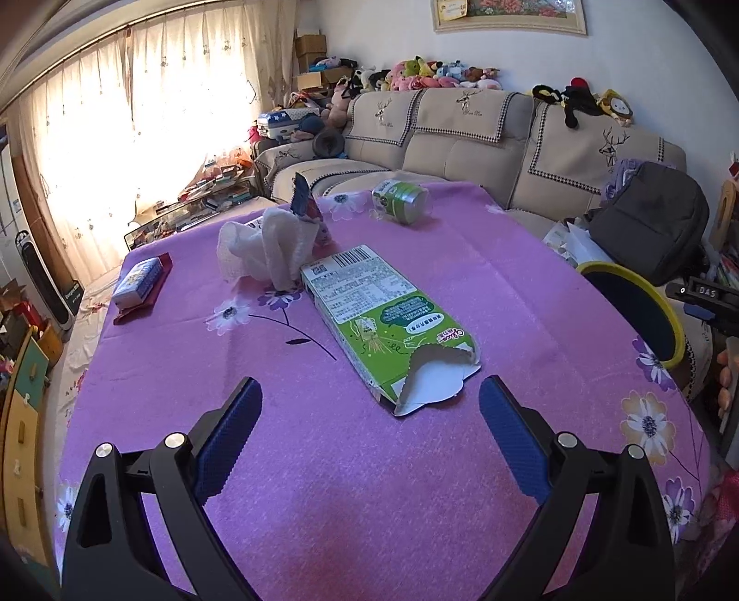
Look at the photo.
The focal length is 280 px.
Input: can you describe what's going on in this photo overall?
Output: it's a lived-in room with a table up front, where a torn carton, a crumpled white bag-like thing and a few small packages are lying around. behind it there's a light-coloured sofa with stuffed toys along the top, and bright light comes through the curtains on the left. two dark gripper fingers reach in from the bottom of the view.
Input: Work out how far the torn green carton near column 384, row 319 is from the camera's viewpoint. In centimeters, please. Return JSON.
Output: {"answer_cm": 21.1}
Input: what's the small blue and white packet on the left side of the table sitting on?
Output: it's sitting on a dark red wrapper or cloth.
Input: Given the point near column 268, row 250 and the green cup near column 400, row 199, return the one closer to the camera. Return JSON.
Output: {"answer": "point near column 268, row 250"}
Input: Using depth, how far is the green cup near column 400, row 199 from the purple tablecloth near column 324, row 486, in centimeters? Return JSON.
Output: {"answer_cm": 32.8}
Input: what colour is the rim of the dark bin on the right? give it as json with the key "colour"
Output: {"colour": "yellow"}
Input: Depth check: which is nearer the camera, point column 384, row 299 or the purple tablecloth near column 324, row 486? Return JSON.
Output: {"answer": "purple tablecloth near column 324, row 486"}
